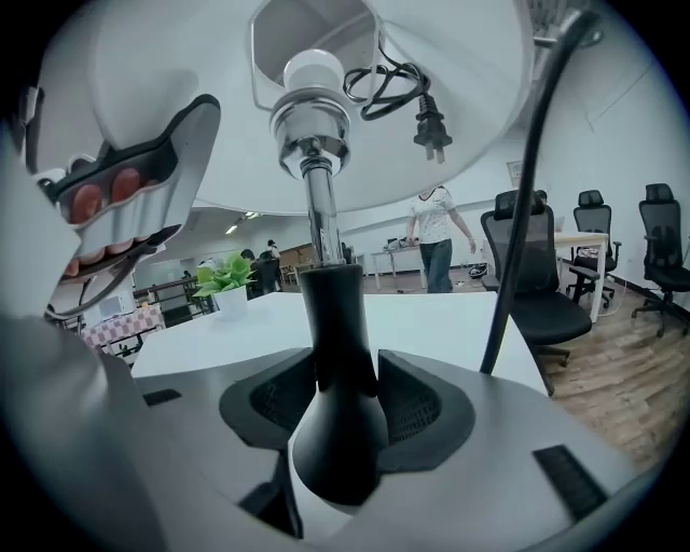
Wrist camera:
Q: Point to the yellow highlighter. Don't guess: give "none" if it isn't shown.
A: none
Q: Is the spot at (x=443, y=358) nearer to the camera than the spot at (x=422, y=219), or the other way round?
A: the spot at (x=443, y=358)
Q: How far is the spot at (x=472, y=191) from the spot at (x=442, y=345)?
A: 4.04 m
